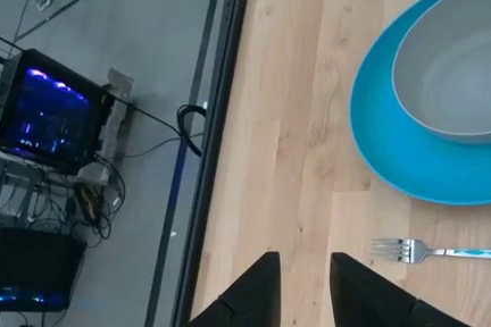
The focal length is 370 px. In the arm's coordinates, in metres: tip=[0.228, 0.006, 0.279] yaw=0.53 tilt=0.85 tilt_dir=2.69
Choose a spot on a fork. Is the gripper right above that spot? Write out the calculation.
Fork: at (405, 250)
Spot straight below the gripper: (452, 312)
Offset right in the picture ≈ -0.036 m
Offset up in the picture ≈ 0.064 m
Picture right, in the arm's axes = (cos(yaw), sin(yaw)) = (cos(0.53), sin(0.53)) = (0.863, 0.506)
Picture up, in the arm's axes = (-sin(yaw), cos(yaw)) = (-0.506, 0.863)
Move = offset right · picture right + offset up · picture up = -0.036 · (0.863, 0.506) + 0.064 · (-0.506, 0.863) = (-0.063, 0.037) m
Goal = tip + move = (0.228, 0.006) + (-0.063, 0.037) = (0.165, 0.043) m
Length of the move = √((-0.063)² + 0.037²) = 0.073 m
Lined up (within 0.02 m)? 0.073 ≥ 0.02, so no
